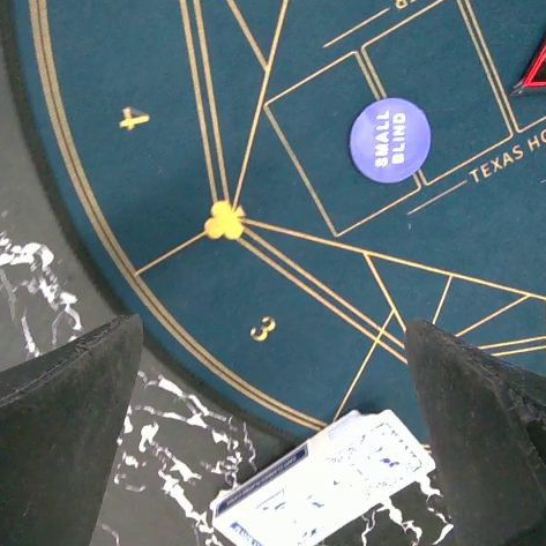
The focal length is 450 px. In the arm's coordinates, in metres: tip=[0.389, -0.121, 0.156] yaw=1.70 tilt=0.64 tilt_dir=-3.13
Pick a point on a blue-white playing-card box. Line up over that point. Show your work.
Blue-white playing-card box: at (363, 458)
Where the gripper would land: (256, 250)
Gap right in the picture ≈ 0.071 m
Gap up in the picture ≈ -0.140 m
Picture right, in the arm's axes = (cos(yaw), sin(yaw)) = (cos(1.70), sin(1.70)) = (-0.129, 0.992)
Picture up, in the arm's axes = (-sin(yaw), cos(yaw)) = (-0.992, -0.129)
Move = gap right × picture right + gap up × picture up = 0.071 × (-0.129, 0.992) + (-0.140) × (-0.992, -0.129) = (0.130, 0.088) m
Target = tip + move = (0.389, -0.121) + (0.130, 0.088) = (0.519, -0.033) m
Length of the move = √(0.130² + 0.088²) = 0.157 m
Lined up already (within 0.02 m)? 0.157 ≥ 0.02, so no
